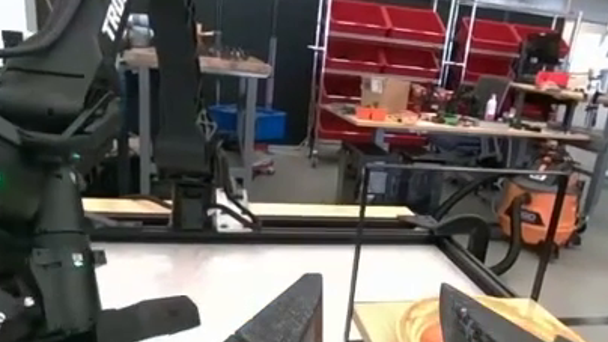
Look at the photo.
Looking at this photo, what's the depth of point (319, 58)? 150.0 in
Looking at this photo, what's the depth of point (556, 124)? 135.8 in
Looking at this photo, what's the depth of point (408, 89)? 129.0 in
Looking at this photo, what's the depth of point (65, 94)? 11.8 in
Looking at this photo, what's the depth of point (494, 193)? 129.4 in
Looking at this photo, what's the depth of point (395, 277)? 23.6 in
